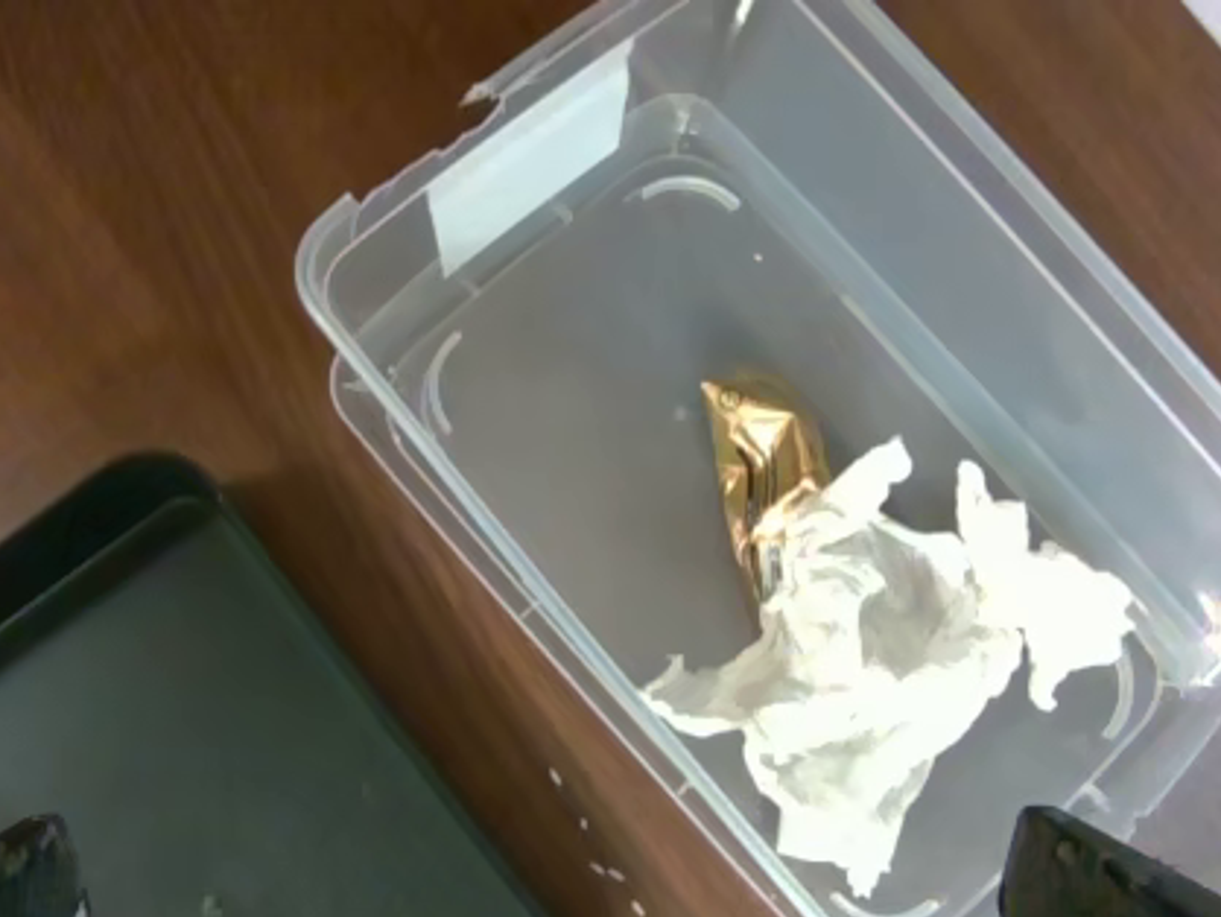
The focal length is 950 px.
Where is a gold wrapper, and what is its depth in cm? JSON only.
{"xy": [766, 439], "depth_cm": 33.1}
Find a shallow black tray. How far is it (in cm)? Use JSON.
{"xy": [118, 687], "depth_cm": 33.6}
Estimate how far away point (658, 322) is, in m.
0.36
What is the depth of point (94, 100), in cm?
36.5
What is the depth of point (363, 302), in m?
0.32
